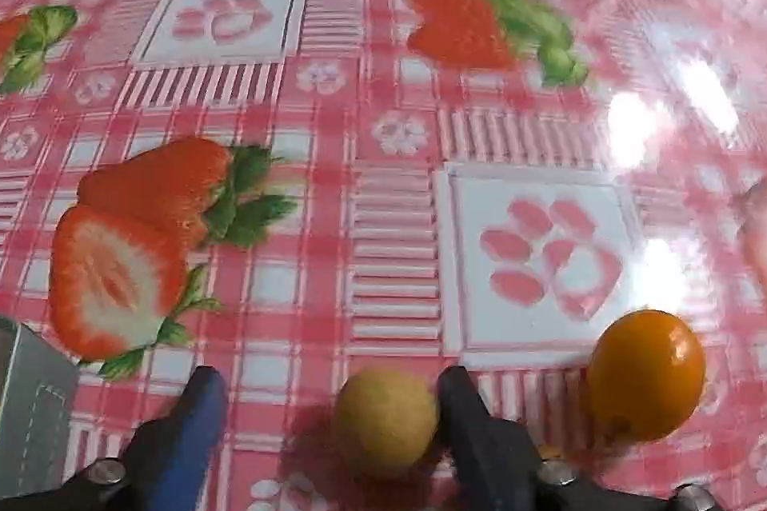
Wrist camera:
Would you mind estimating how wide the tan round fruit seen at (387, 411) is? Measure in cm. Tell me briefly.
The tan round fruit seen at (387, 411): about 2.3 centimeters.
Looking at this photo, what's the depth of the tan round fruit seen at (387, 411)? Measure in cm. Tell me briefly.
Approximately 10.3 centimeters.
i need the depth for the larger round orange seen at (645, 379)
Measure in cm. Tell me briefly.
Around 9.7 centimeters.
